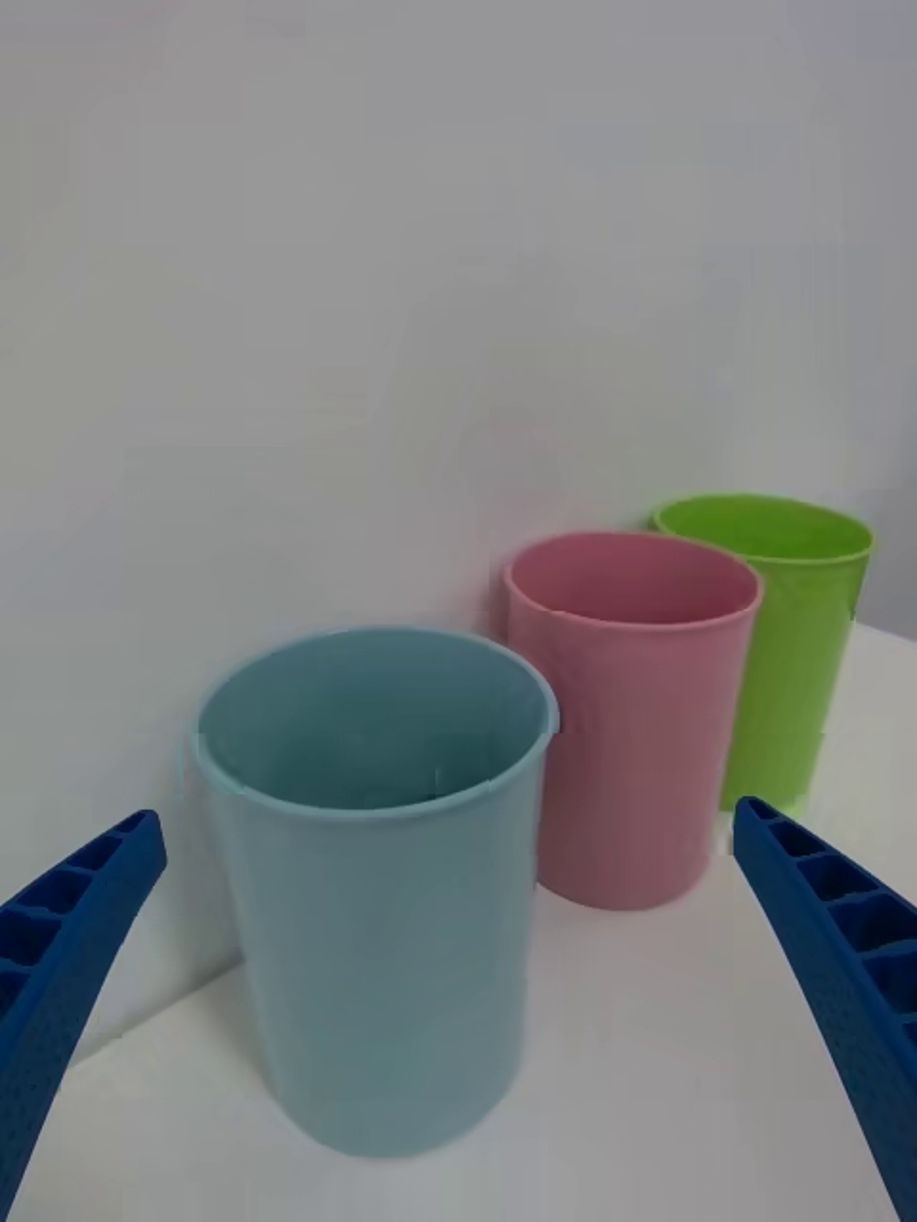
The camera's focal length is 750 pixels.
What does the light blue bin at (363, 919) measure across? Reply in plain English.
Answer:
Around 14.3 centimeters across.
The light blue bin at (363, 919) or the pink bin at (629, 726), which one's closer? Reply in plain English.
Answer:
The light blue bin is closest.
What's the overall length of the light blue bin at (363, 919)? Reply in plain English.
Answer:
That's around 26.6 centimeters.
